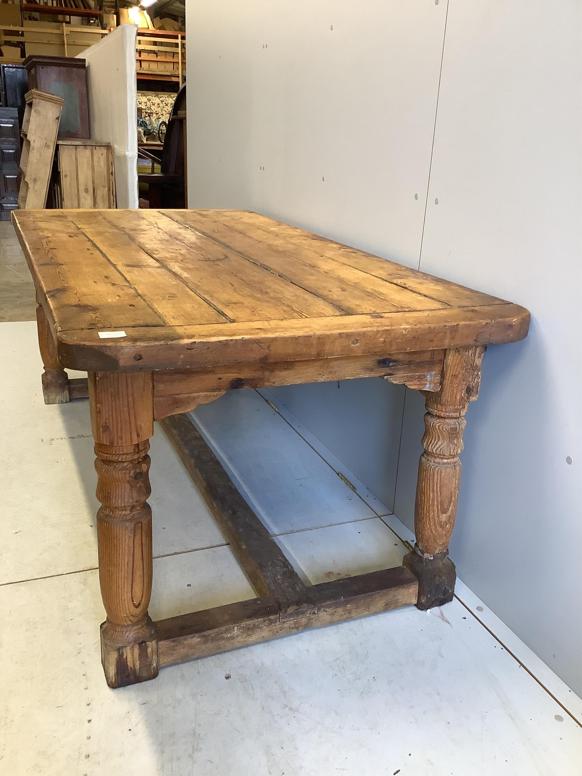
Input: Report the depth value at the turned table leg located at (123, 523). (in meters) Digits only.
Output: 2.244
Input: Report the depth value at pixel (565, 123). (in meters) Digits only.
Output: 2.274
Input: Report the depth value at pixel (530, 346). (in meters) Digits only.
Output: 2.430
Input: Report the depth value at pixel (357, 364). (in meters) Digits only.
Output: 2.308
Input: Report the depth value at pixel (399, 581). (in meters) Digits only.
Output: 2.591
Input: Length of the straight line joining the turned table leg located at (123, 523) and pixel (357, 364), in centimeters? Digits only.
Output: 60.8
